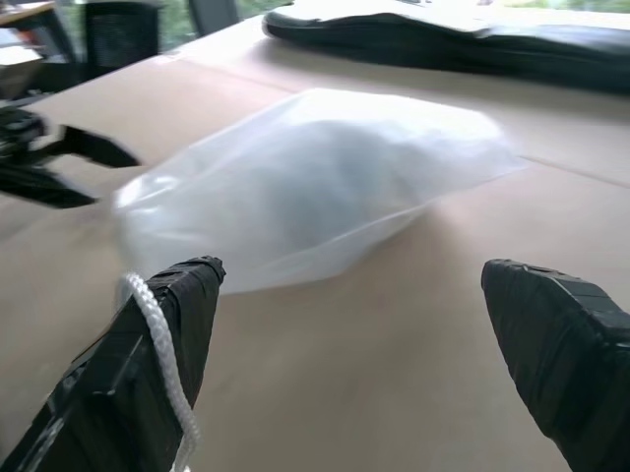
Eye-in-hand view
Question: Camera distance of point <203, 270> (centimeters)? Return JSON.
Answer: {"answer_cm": 8.9}

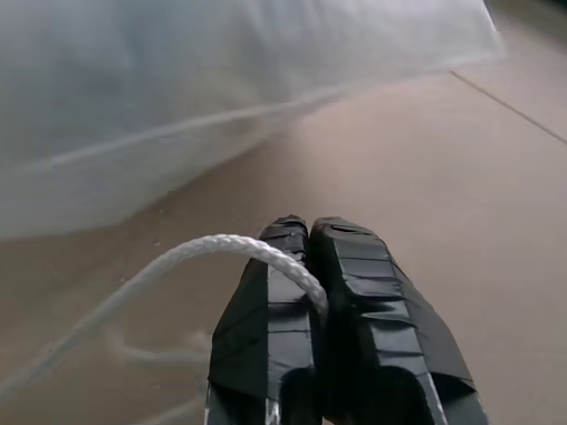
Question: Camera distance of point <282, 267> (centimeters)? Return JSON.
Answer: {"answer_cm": 6.8}

